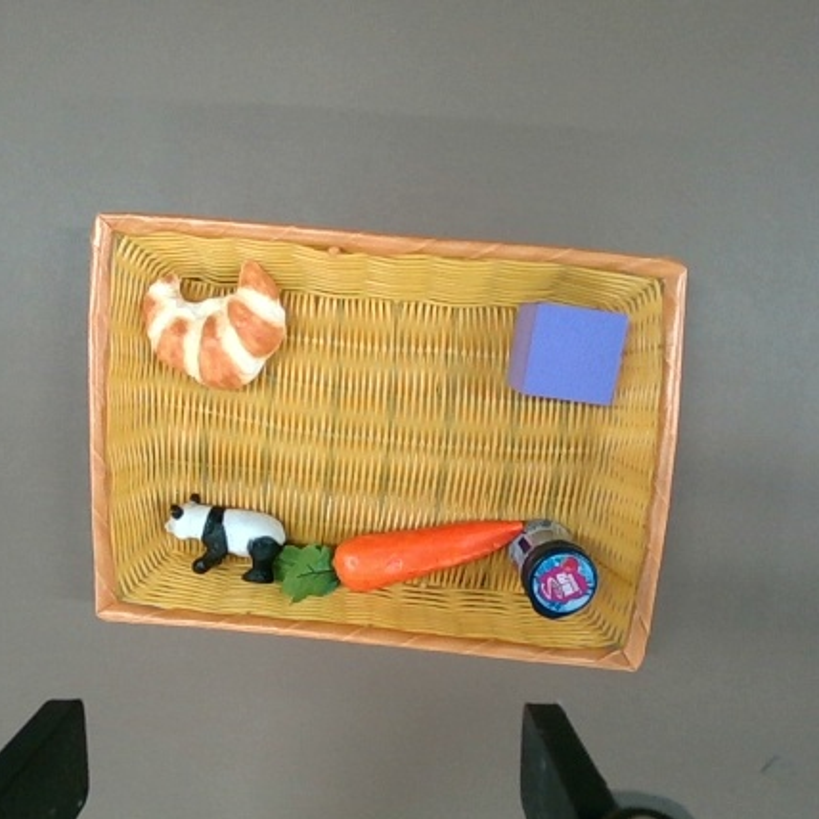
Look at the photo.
The width of the basket is 27.9 centimetres.
The Euclidean distance from the basket @ (385,421) to the croissant @ (219,339) measures 13.9 centimetres.
Measured end to end, the basket is approximately 40.1 centimetres.
